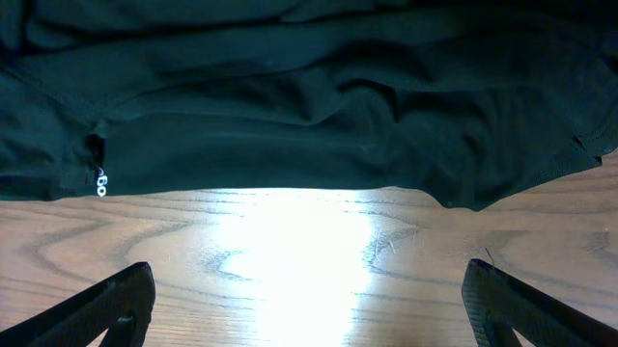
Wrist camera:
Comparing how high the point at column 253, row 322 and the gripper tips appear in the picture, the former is lower.
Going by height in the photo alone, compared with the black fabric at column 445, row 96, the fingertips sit lower.
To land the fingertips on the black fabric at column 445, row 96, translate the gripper 0.08 m to the right, 0.03 m up and 0.12 m forward.
